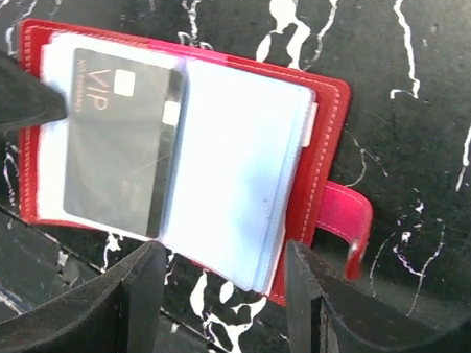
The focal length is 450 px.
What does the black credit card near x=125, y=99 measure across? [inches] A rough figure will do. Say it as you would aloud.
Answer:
Two inches
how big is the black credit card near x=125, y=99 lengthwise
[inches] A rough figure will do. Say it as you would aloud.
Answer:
Three inches
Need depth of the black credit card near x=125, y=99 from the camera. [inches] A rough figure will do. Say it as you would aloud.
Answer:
Eight inches
